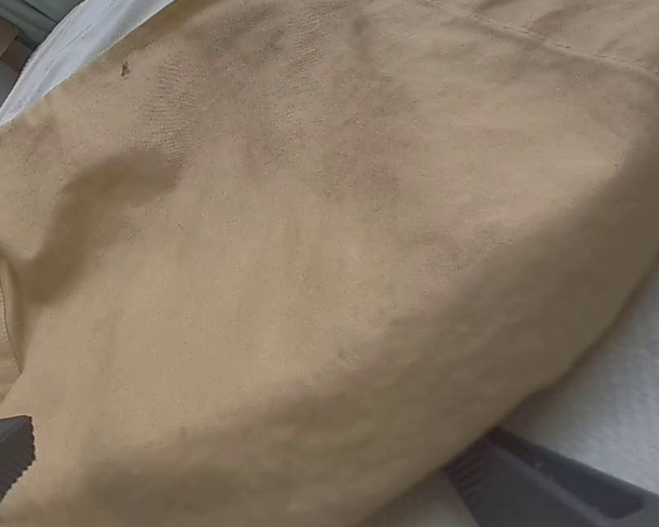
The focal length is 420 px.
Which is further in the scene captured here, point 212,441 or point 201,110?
point 201,110

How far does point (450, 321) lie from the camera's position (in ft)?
0.243

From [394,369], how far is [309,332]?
2.0 centimetres

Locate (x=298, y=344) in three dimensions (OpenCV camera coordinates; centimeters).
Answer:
(-0.6, 1.6, 8.6)

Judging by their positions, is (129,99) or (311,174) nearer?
(311,174)

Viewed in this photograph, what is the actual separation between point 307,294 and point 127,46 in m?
0.193

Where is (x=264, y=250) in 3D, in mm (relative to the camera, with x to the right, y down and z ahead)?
(-18, -3, 117)

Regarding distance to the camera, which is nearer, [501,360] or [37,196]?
[501,360]

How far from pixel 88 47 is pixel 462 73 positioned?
1.747 feet

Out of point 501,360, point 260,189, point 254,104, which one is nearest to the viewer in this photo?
point 501,360

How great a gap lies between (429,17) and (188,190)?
113 mm

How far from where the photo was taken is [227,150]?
0.163 m

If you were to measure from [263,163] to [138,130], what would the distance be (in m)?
0.082

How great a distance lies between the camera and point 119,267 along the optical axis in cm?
17.0

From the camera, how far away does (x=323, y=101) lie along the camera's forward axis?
0.139 metres

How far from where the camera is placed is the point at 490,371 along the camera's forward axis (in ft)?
0.242

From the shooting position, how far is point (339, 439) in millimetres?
78

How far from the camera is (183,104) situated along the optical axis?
0.597ft

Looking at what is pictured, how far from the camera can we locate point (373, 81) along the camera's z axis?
123mm

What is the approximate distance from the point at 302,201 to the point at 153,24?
0.525ft

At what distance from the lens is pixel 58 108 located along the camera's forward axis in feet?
0.634

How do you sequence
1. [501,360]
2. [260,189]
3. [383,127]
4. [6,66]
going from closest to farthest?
[501,360] < [383,127] < [260,189] < [6,66]

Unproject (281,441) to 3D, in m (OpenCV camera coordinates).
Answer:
(-0.008, 0.034, 0.079)
